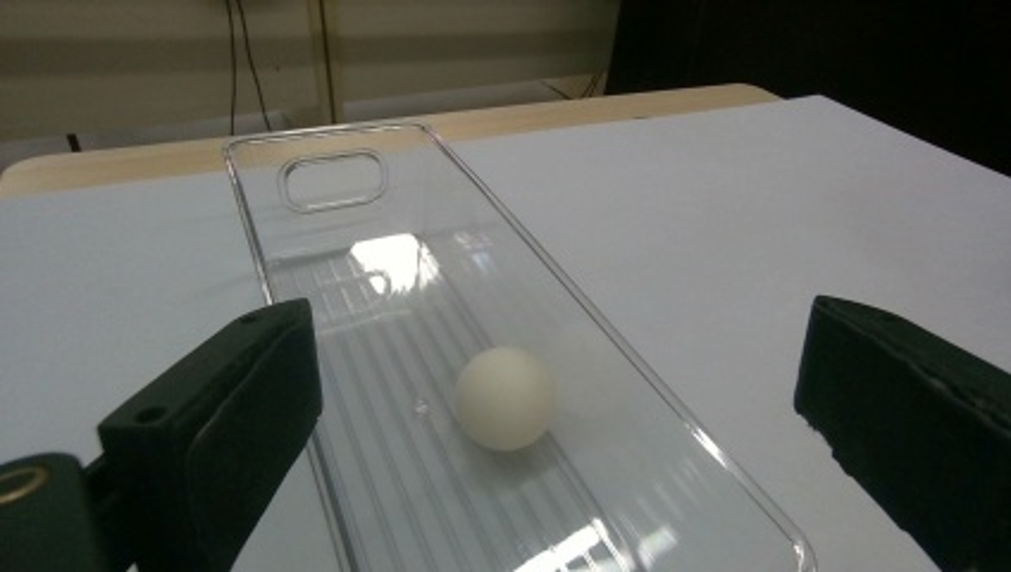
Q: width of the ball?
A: About 38 millimeters
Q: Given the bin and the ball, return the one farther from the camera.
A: The bin
